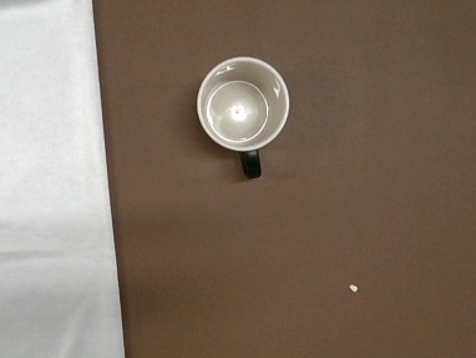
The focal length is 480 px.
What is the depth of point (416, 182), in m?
0.58
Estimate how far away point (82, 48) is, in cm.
57.4
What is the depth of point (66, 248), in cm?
60.4
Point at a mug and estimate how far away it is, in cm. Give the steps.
Pixel: (243, 95)
Edges: (223, 146), (263, 61)
Size in pixels = sqrt((263 - 223)**2 + (146 - 61)**2) = 94 px
Real size ~ 10.5 cm
Distance = focal length * real size / size in pixels = 480 * 10.5 / 94 = 53.6 cm
